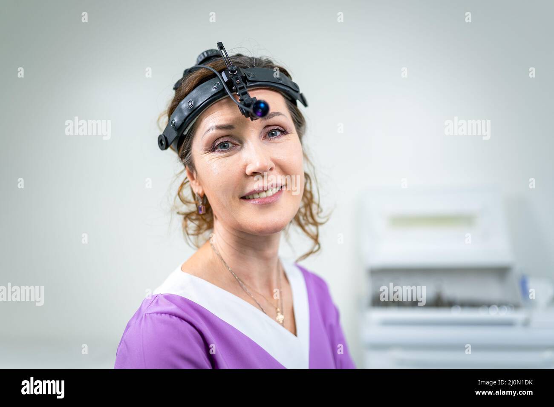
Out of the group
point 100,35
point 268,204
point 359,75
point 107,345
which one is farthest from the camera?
point 359,75

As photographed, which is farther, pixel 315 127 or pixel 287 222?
pixel 315 127

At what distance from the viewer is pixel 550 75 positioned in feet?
4.90

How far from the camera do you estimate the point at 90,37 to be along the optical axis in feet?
3.08

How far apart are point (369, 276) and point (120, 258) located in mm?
1064

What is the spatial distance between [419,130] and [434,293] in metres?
0.69

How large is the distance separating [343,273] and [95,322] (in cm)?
108

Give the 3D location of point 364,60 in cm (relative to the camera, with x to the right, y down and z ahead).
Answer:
(27, -45, 134)

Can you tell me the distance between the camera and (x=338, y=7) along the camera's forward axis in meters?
1.02

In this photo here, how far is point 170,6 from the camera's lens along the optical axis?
99cm

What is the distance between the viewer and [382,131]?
1.72 meters

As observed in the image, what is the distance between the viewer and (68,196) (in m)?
1.11

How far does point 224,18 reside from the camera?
0.98m

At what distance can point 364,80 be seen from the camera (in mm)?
1447

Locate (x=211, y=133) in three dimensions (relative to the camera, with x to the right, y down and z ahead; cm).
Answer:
(-11, -12, 71)

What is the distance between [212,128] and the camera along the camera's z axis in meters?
0.71

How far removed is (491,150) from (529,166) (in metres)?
0.15

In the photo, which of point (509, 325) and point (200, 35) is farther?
point (509, 325)

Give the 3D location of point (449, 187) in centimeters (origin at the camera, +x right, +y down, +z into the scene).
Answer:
(75, -7, 184)

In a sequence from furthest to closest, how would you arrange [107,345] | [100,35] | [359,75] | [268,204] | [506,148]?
[506,148] > [359,75] > [107,345] > [100,35] > [268,204]

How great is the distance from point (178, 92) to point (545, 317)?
161 cm

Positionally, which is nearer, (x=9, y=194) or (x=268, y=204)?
(x=268, y=204)

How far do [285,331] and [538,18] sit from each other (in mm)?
1235
